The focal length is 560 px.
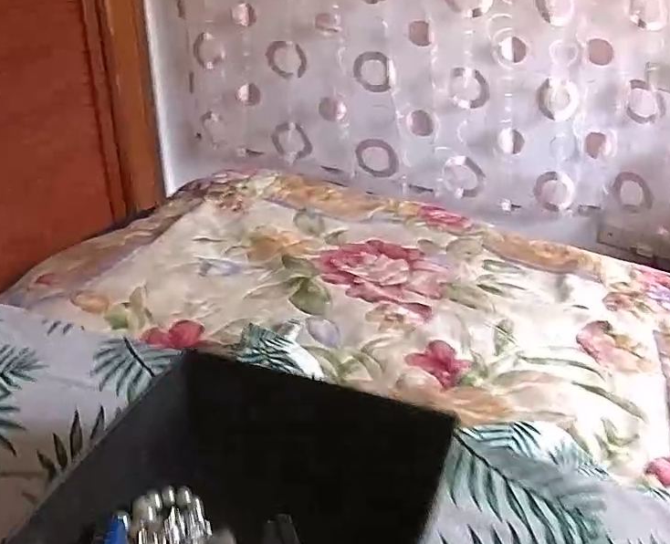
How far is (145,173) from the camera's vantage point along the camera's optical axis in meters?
1.457

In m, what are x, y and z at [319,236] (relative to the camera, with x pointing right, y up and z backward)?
(-0.033, 0.075, -1.216)

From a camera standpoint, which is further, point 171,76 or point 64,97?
point 171,76

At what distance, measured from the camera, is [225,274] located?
1.013 m

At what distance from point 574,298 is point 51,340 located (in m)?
0.973

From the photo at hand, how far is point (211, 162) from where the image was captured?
2.270m

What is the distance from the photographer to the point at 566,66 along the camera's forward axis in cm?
168.1

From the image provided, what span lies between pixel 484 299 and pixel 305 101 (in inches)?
50.66

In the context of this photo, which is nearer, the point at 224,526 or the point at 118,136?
the point at 224,526

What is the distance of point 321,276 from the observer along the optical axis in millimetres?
1040

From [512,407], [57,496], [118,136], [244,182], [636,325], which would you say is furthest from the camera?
[244,182]

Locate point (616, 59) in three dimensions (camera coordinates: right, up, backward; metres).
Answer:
(0.958, 0.733, -1.605)

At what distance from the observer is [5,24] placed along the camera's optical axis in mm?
886

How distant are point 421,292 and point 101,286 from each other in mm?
561

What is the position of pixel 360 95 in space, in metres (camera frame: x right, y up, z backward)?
(0.114, 0.637, -1.968)

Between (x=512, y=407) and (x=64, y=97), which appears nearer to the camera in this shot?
(x=512, y=407)

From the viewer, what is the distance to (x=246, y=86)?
6.833ft

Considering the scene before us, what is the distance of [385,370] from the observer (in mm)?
791

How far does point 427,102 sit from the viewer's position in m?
1.902

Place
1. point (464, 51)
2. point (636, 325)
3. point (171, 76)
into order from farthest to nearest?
point (171, 76)
point (464, 51)
point (636, 325)

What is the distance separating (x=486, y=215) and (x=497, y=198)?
81mm

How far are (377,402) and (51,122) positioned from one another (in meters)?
1.096

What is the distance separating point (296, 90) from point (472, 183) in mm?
710
